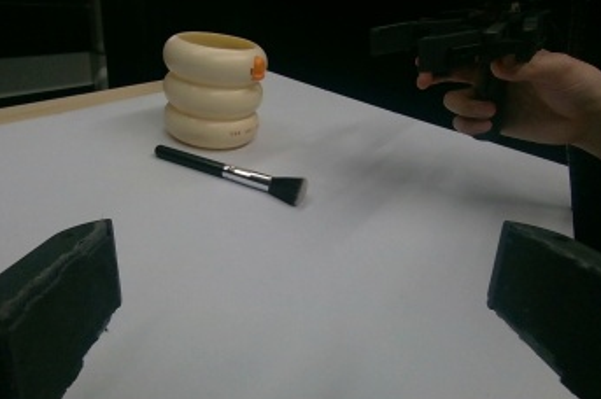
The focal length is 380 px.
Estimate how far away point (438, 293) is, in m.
0.265
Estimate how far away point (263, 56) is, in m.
0.374
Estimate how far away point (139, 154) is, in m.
0.364
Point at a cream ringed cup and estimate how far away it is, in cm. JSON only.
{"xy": [212, 93], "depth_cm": 36.0}
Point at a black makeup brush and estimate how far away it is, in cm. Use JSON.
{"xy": [235, 175], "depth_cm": 34.5}
